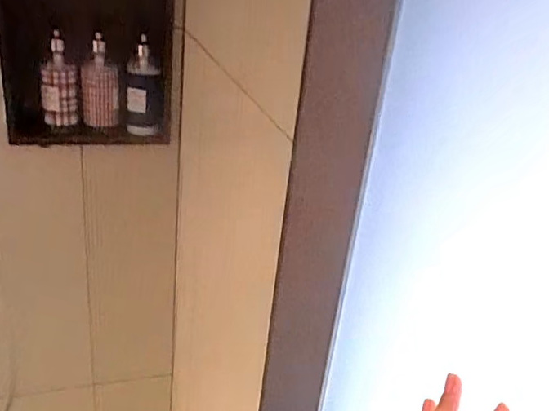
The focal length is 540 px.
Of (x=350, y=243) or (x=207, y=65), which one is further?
(x=207, y=65)

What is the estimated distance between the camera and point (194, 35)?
32.73 inches

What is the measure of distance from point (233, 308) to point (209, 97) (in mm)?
925

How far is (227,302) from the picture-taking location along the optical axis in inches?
69.73

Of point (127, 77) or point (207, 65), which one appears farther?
point (127, 77)

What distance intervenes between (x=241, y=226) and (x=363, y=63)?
1.028 metres

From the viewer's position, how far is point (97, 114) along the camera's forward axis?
1.016 meters

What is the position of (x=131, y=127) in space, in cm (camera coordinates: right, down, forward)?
(-26.5, -14.5, 101.1)

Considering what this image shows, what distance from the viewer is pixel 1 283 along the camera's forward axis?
104.0 centimetres

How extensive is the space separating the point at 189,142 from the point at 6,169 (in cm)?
39.8

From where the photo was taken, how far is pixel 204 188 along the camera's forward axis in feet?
4.561

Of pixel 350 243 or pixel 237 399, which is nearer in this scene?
pixel 350 243

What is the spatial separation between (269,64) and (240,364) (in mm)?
1300

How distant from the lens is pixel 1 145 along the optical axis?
0.935 meters

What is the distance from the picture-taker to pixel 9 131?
940mm

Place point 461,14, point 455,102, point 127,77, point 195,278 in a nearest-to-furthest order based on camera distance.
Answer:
point 461,14
point 455,102
point 127,77
point 195,278

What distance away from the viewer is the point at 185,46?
2.947 feet

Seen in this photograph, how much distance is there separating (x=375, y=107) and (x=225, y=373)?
5.292 feet

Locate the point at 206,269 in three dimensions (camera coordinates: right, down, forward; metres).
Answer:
(-0.211, 0.198, 1.676)

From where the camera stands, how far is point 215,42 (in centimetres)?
78.9

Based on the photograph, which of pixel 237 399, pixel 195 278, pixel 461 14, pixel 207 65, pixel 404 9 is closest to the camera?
pixel 404 9

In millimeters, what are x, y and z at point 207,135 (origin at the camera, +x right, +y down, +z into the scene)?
(-145, -152, 1182)

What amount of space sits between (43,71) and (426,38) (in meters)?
0.684
